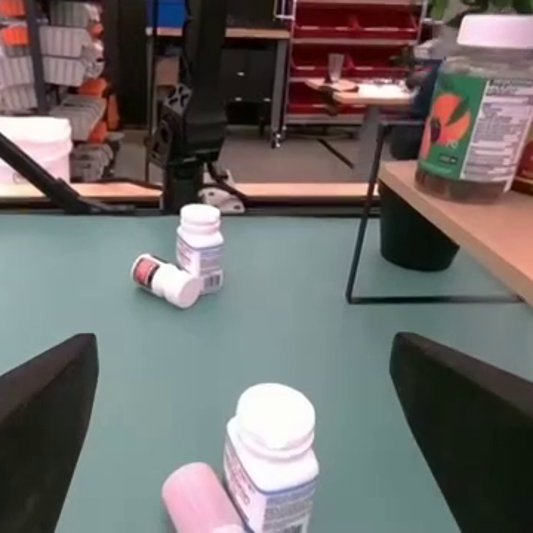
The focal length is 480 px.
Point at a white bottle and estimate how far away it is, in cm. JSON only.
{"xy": [270, 461], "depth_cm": 23.6}
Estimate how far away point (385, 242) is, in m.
0.56
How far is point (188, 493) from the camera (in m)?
0.26
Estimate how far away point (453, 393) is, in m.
0.08
